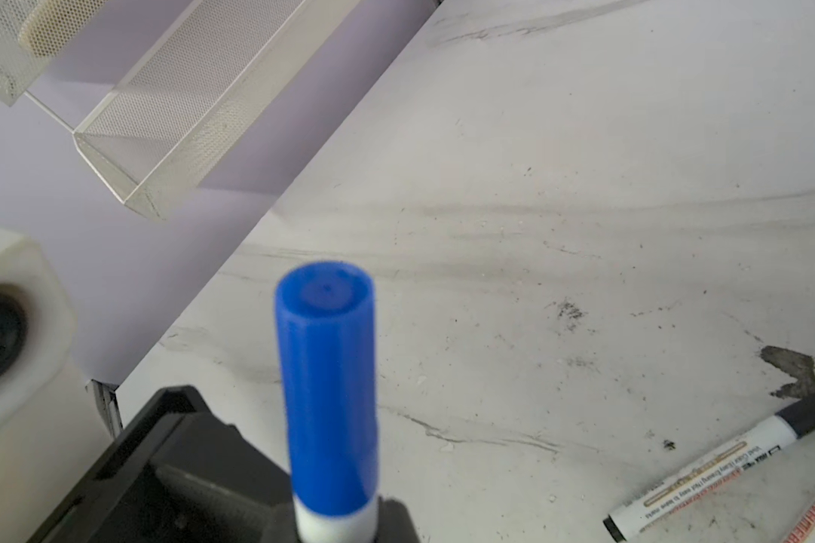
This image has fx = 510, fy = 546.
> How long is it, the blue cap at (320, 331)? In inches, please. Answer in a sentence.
I'd put the blue cap at (320, 331) at 1.4 in.
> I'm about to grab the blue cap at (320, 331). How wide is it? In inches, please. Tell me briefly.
Somewhere near 0.5 in.
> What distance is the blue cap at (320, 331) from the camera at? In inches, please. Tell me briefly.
2.4 in, roughly.
